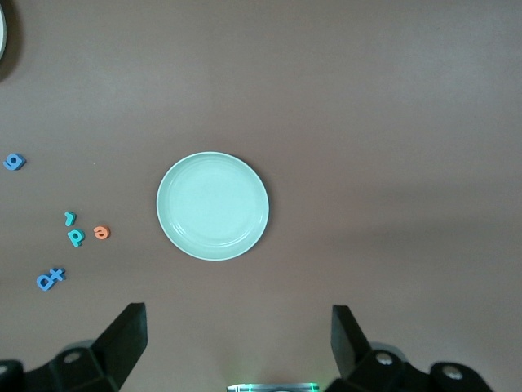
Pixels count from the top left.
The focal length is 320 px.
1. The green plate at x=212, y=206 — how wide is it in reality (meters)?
about 0.201 meters
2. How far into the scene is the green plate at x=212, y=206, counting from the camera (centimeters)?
about 57.7 centimeters
